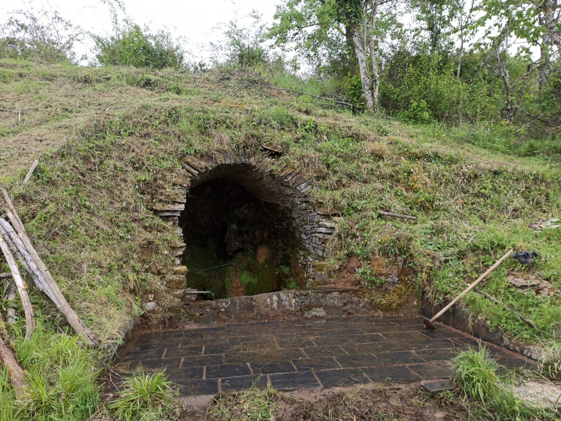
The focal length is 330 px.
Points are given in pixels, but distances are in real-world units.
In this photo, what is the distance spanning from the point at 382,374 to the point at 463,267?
7.61ft

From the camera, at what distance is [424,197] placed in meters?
6.09

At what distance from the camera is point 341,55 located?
486 inches

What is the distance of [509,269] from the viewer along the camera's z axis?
4220 mm

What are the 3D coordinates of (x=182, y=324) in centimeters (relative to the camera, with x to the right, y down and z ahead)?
(-131, 152, 436)

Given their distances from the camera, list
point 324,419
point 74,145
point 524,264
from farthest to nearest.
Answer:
point 74,145 → point 524,264 → point 324,419

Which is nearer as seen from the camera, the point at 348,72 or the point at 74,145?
the point at 74,145

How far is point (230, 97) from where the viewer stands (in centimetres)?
900

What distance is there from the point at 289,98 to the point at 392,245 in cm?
664

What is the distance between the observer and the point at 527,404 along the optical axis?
2.32 metres

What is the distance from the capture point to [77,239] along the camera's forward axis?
13.1 feet

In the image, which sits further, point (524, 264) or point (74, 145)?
point (74, 145)

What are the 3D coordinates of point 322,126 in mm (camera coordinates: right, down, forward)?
(931, -1858, 7195)

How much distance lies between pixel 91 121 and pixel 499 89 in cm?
1196

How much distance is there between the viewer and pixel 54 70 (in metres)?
9.84

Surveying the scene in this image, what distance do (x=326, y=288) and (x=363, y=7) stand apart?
905 centimetres

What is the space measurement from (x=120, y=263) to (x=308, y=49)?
10.7 meters

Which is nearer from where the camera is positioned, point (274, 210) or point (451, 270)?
point (451, 270)

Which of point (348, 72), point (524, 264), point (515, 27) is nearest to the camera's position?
point (524, 264)

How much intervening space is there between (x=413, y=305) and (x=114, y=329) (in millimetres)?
3971

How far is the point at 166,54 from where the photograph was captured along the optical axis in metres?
12.0

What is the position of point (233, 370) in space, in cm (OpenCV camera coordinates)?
(-43, 145, 297)

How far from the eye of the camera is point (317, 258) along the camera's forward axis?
5.99 meters
